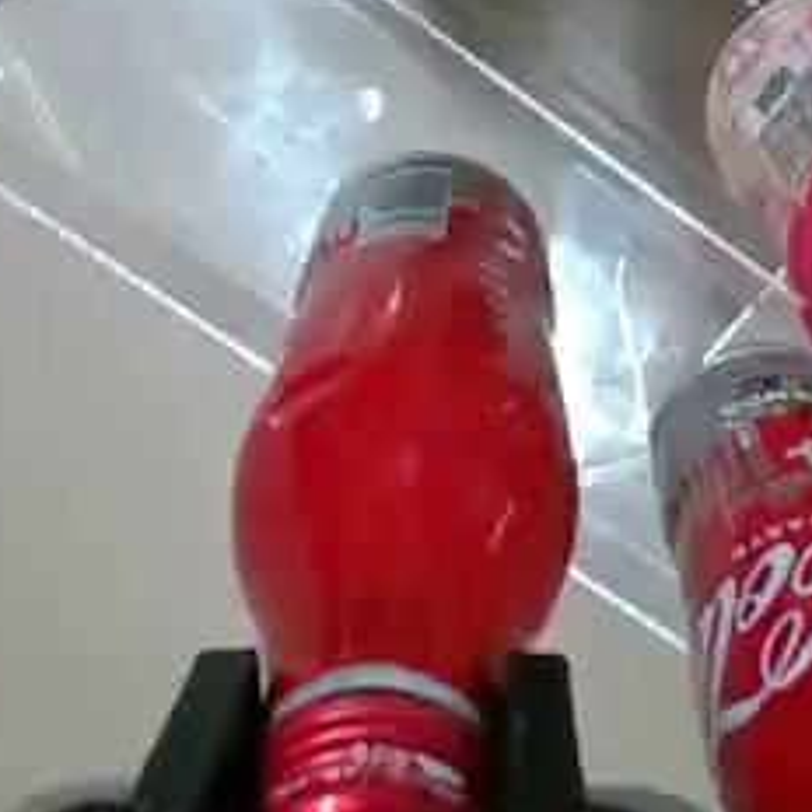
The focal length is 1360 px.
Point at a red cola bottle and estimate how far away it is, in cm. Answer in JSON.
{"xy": [407, 470], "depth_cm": 16.1}
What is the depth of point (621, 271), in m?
0.455
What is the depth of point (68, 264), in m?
0.471
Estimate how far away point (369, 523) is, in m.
0.155
